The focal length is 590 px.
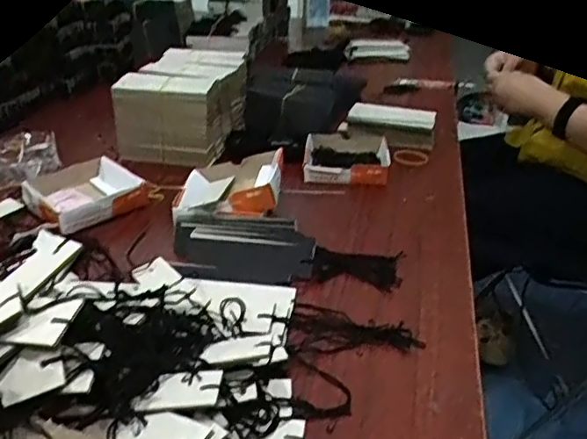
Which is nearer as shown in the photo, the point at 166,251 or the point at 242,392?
the point at 242,392

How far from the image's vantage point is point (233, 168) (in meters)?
0.746

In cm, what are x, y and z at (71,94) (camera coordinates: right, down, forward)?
(-41.5, -23.4, 110.0)

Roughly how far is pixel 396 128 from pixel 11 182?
24.31 inches

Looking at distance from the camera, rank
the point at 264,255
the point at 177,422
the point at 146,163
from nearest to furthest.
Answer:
1. the point at 177,422
2. the point at 264,255
3. the point at 146,163

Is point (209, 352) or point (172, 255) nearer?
point (209, 352)

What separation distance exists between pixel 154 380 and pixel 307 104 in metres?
0.615

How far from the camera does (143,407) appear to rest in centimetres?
36.5

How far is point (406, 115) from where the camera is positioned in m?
1.042

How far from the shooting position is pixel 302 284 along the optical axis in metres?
0.576

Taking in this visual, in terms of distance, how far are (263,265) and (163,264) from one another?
98mm

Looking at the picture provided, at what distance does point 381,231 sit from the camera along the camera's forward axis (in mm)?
671

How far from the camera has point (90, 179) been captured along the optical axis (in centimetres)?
76.2

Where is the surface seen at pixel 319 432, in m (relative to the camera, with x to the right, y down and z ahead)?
(0.018, 0.150, 0.414)

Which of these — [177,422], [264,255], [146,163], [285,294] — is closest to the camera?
[177,422]

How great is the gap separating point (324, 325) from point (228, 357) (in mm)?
143

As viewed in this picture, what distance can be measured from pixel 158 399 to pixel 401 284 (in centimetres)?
29.7

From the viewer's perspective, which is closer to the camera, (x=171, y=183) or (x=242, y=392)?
(x=242, y=392)

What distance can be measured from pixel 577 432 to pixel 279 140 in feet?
3.016

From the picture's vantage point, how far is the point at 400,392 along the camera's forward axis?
18.15 inches

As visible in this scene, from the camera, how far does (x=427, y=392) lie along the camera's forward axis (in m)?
0.459

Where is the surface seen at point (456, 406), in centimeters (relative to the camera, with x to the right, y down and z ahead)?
(12.4, 14.2, 44.6)

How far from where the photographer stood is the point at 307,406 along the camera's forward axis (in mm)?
433
